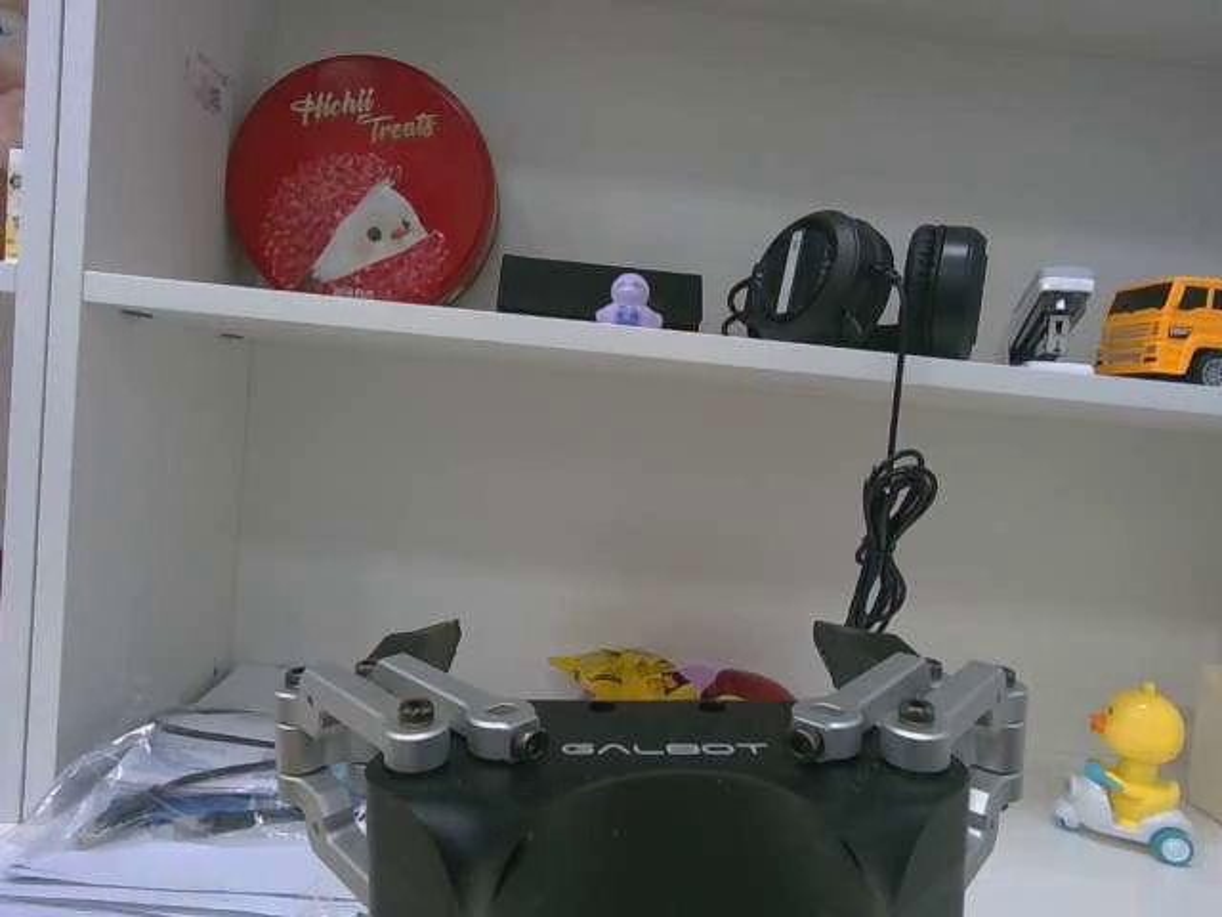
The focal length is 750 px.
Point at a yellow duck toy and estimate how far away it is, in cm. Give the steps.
Position in the image: (1138, 725)
Opposite edges: (1129, 691), (1160, 812)
Size in the image = √((1160 − 1129)² + (812 − 691)²) = 125 px
Physical size ≈ 8.8 cm
Depth = focal length × physical size ÷ size in the image = 750 × 8.8 ÷ 125 = 52.8 cm
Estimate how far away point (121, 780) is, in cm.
45.6
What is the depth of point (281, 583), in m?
0.692
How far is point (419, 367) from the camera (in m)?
0.679
